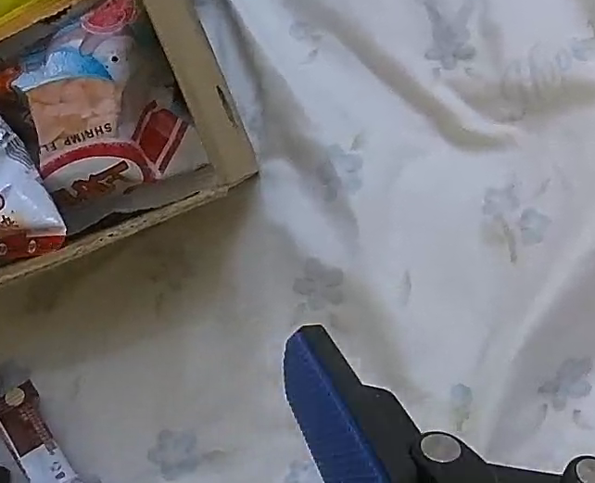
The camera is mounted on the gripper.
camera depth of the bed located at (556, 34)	22 centimetres
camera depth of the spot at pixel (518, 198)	22 centimetres
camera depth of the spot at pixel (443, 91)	24 centimetres
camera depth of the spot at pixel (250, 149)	23 centimetres
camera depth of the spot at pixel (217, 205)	25 centimetres
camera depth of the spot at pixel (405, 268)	22 centimetres
